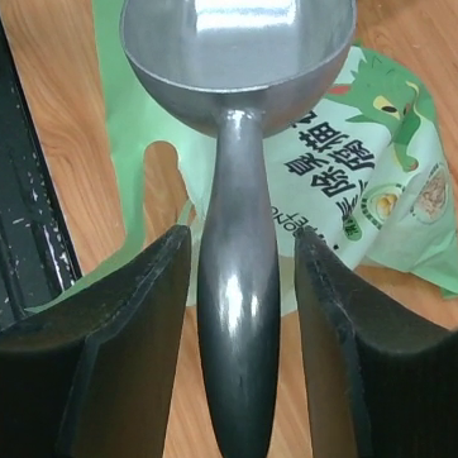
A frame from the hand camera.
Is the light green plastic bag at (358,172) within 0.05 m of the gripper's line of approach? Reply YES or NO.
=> NO
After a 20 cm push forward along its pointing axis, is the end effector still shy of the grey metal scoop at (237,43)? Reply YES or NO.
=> NO
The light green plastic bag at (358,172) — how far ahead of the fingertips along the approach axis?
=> About 0.117 m
